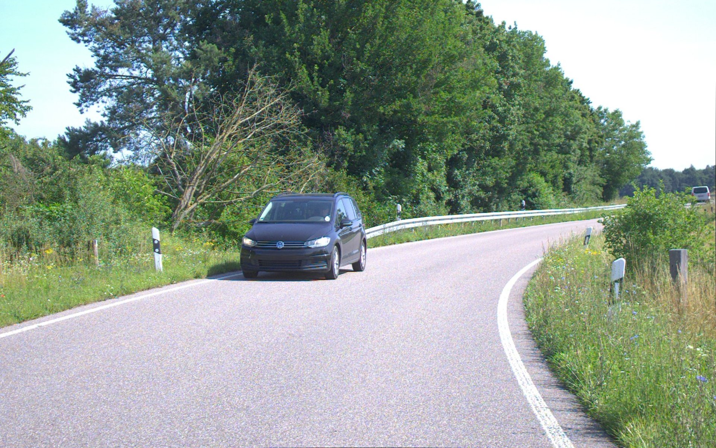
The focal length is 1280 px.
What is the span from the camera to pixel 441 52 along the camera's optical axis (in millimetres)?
48377

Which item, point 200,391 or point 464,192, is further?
point 464,192

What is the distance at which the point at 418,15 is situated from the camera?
4748cm

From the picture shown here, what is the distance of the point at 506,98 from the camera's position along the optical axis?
6087cm

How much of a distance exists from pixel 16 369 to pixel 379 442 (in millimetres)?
4580

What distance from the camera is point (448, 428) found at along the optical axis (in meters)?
8.51

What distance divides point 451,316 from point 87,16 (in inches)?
1451

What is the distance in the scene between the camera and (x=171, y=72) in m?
47.6

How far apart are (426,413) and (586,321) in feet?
13.0

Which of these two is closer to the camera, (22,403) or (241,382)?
(22,403)

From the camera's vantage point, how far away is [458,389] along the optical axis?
10.2 m

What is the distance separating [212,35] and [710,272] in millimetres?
34880

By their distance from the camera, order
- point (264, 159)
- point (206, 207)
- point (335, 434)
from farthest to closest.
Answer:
1. point (264, 159)
2. point (206, 207)
3. point (335, 434)

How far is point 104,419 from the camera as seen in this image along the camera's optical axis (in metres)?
8.59

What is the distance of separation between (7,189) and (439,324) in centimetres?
1802

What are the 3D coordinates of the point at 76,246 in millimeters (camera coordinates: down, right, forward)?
(511, -5237, 23957)

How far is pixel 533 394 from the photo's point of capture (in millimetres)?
9936

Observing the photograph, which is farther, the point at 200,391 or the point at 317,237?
the point at 317,237

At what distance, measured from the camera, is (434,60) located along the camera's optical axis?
48.4m

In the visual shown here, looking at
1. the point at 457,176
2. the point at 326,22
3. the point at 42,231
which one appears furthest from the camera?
the point at 457,176

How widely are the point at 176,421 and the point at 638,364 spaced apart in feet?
10.1

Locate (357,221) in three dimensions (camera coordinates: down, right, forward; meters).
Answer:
(0.04, 0.05, 27.10)

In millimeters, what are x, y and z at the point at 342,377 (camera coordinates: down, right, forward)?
(1312, -110, 10671)
